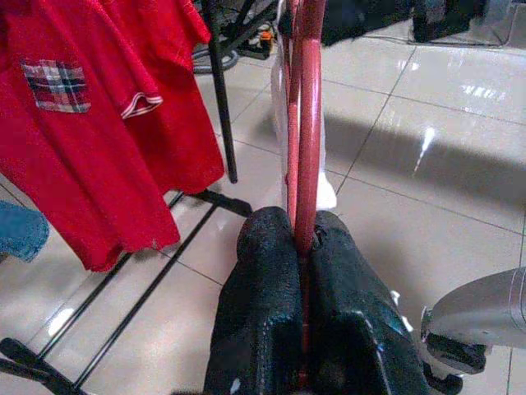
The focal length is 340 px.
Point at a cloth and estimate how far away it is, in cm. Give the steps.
Pixel: (25, 228)
Edges: (13, 254), (27, 209)
Span in the image = sqrt((27 - 13)**2 + (254 - 209)**2) = 47 px
Real span ~ 6.3 cm
Distance = focal length * real span / span in the image = 340 * 6.3 / 47 = 45.6 cm
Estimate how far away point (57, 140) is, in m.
0.601
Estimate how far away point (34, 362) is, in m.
0.828
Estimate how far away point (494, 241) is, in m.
0.980
